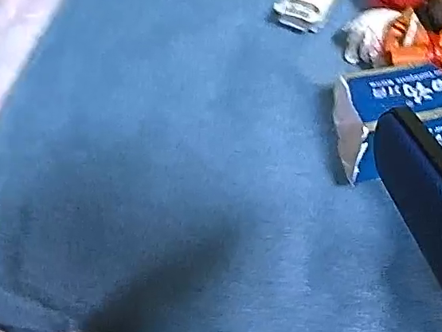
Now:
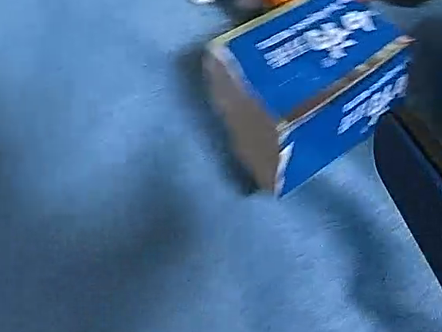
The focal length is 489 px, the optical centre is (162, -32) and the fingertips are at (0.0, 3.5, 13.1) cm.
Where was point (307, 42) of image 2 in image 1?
[401, 90]
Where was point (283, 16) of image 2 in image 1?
[392, 72]
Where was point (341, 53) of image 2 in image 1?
[419, 101]
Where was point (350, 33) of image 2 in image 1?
[432, 92]
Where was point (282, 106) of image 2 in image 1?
[371, 118]
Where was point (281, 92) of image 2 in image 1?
[374, 110]
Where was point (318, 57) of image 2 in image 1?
[405, 99]
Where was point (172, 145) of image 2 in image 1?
[297, 143]
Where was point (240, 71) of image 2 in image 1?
[354, 94]
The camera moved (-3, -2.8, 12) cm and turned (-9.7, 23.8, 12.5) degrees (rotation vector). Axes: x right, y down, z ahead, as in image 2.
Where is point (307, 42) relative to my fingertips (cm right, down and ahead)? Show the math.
Same point in image 1: (401, 90)
Lens distortion: too large to triangulate
Depth by eye ≈ 20.3 cm
Right of the camera ≈ 6.3 cm
Down from the camera ≈ 3.2 cm
From the fingertips = (right, down, depth) − fingertips = (6.3, 3.2, 20.3) − (0.0, 3.5, 13.1) = (6.3, -0.3, 7.2) cm
Would the fingertips close on that exact spot? no
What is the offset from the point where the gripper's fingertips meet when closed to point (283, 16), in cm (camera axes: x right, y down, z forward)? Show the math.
Same point in image 1: (392, 72)
Lens distortion: too large to triangulate
Depth by eye ≈ 21.7 cm
Right of the camera = (x − centre x) × depth / focal length = (283 − 162) × 21.7 / 489 = 5.4 cm
Down from the camera = (y − centre y) × depth / focal length = (16 − (-32)) × 21.7 / 489 = 2.1 cm
From the fingertips = (right, down, depth) − fingertips = (5.4, 2.1, 21.7) − (0.0, 3.5, 13.1) = (5.4, -1.4, 8.6) cm
Would the fingertips close on that exact spot? no
